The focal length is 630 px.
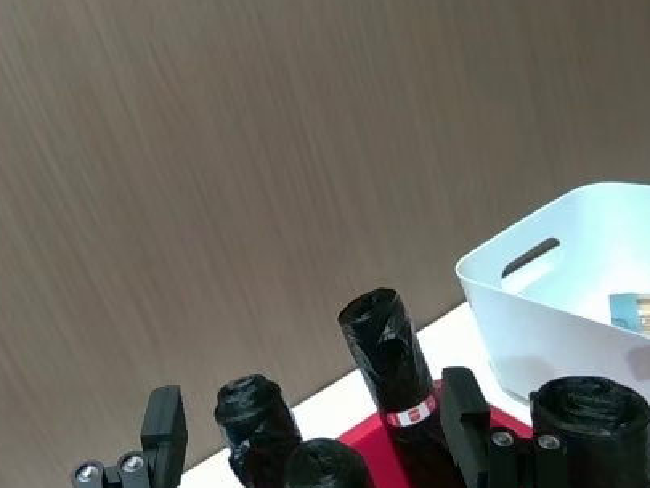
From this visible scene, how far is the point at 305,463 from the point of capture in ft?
0.956

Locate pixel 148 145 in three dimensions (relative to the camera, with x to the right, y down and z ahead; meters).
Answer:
(-0.144, -0.080, 0.503)

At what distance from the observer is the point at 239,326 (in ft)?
1.895

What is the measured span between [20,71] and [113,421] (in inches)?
11.60

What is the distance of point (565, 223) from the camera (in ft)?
1.953

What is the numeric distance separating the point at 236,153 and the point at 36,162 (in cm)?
16.4

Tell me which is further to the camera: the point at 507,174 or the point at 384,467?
the point at 507,174

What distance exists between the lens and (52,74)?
45.6 centimetres

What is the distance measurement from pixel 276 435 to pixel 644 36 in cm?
66.9

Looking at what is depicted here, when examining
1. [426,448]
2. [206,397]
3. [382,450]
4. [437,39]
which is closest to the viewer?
[426,448]

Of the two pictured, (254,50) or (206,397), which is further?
(206,397)

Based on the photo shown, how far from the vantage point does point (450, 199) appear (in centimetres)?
66.7

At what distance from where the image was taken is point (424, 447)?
41.7 centimetres

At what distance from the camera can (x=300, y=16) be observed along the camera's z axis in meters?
0.544

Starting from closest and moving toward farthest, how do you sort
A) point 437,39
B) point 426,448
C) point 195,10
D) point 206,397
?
point 426,448 < point 195,10 < point 206,397 < point 437,39

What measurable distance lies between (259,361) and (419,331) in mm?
185

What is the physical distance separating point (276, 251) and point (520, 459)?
43.1 centimetres

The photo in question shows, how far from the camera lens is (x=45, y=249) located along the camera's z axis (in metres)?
0.480

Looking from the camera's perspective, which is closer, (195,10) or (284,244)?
(195,10)

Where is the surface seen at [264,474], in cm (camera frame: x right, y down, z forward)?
(-3.4, 12.7, 36.0)

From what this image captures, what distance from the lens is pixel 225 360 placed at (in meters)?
0.577

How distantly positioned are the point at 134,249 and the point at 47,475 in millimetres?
197

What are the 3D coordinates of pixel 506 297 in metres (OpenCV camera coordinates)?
(0.132, 0.039, 0.476)
